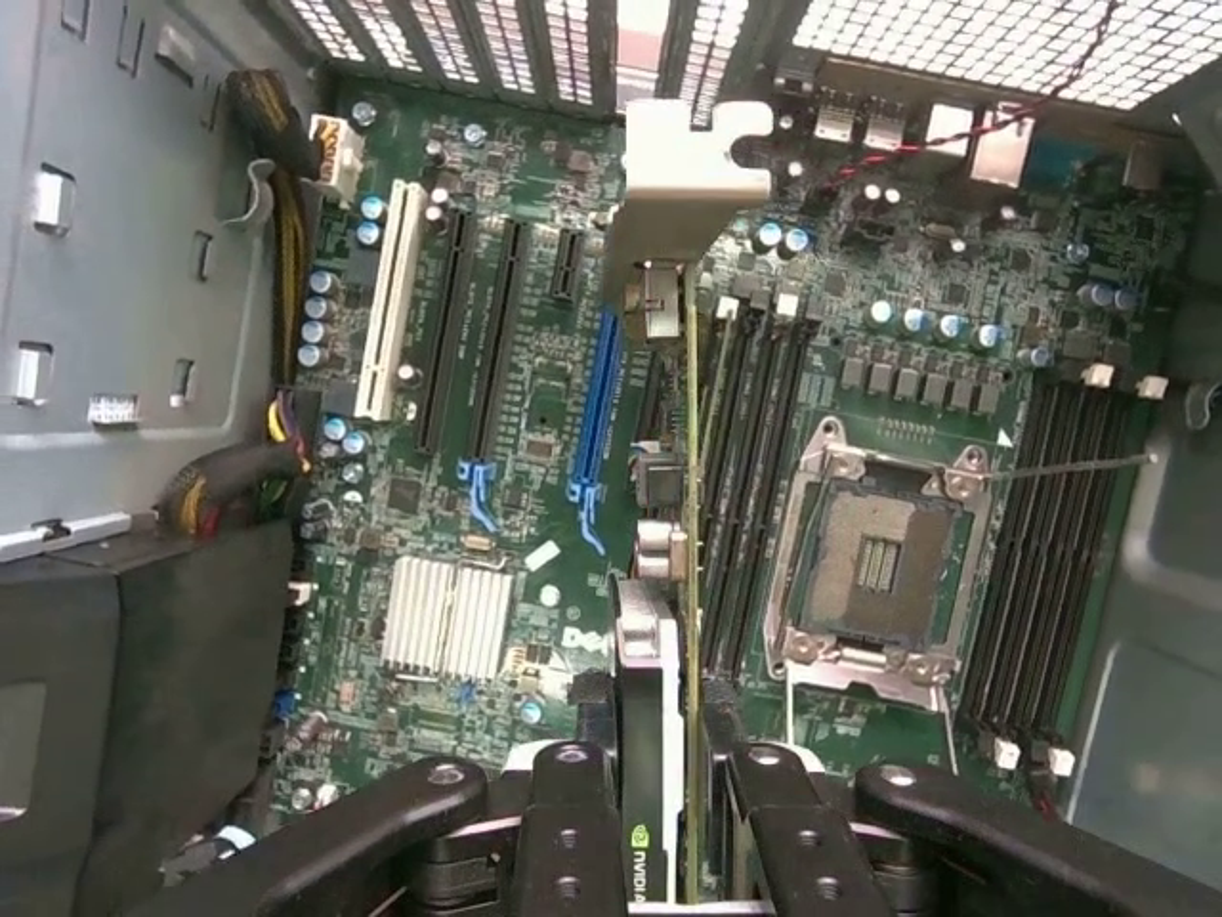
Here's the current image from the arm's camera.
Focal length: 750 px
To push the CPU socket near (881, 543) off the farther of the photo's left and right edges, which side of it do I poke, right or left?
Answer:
right
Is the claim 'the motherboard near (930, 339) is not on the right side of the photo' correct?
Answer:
no
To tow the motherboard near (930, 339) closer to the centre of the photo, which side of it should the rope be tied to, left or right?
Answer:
left
